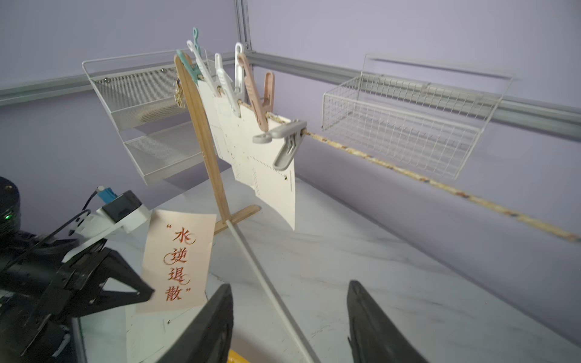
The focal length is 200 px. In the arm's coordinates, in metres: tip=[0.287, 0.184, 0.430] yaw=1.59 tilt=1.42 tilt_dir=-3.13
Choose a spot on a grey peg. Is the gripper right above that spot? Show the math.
Grey peg: pixel (287, 135)
Spot straight below the gripper: below the picture
Offset right in the picture ≈ -0.001 m
Offset up in the picture ≈ 0.104 m
Picture right, in the arm's axes = (cos(yaw), sin(yaw)) = (cos(1.59), sin(1.59)) = (-0.019, 1.000)
Picture up, in the arm's axes = (-sin(yaw), cos(yaw)) = (-1.000, -0.019)
Move = offset right · picture right + offset up · picture up = -0.001 · (-0.019, 1.000) + 0.104 · (-1.000, -0.019) = (-0.104, -0.003) m
New position = tip + move = (0.287, 0.184) + (-0.104, -0.003) = (0.183, 0.181) m
Distance to move = √((-0.104)² + (-0.003)²) = 0.104 m
Lined up (within 0.02 m)? 0.104 ≥ 0.02, so no
